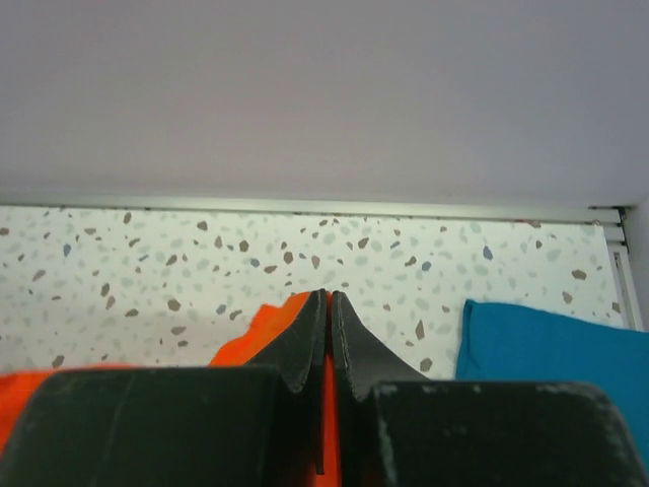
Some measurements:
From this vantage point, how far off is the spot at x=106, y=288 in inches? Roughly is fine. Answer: 23 inches
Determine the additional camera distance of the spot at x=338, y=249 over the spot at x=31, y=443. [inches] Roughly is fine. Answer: 22 inches
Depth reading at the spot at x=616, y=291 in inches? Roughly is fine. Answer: 21 inches
